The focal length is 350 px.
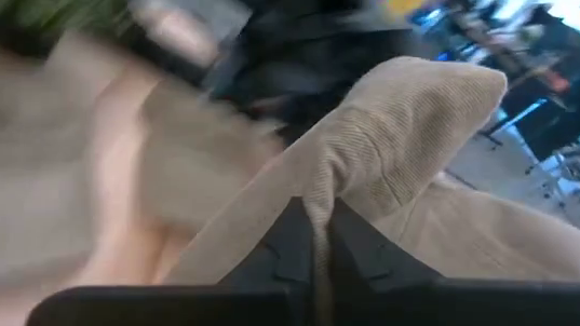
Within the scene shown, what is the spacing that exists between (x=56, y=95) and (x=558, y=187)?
497.1 cm

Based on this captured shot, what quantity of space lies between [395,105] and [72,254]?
0.968 feet

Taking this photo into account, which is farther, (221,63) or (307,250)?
(221,63)

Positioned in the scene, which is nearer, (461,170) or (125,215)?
(125,215)

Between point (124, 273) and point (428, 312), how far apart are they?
1.056ft

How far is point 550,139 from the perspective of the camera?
403.1 centimetres

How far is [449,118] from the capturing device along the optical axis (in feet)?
0.400

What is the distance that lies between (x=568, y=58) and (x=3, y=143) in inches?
186.68

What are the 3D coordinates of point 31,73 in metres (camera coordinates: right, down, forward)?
(-0.281, -0.097, 0.369)

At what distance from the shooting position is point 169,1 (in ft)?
1.956

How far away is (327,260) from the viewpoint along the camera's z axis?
8.6 cm

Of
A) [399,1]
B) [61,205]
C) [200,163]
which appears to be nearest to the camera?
[61,205]

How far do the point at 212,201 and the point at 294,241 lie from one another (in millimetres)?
298

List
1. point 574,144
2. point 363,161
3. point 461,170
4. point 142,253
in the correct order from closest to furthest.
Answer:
point 363,161, point 142,253, point 461,170, point 574,144

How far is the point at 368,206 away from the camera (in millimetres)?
121

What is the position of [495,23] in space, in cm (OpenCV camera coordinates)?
(228.6, -155.9, 386.9)

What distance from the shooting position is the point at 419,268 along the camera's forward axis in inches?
2.55

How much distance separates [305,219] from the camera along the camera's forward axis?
0.291 ft

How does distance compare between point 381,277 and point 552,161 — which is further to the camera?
point 552,161

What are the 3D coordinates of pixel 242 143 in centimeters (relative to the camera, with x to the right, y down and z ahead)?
(-5.4, -2.3, 40.0)

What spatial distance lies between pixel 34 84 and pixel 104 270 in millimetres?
220

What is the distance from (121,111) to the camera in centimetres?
41.0

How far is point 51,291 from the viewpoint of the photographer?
268mm
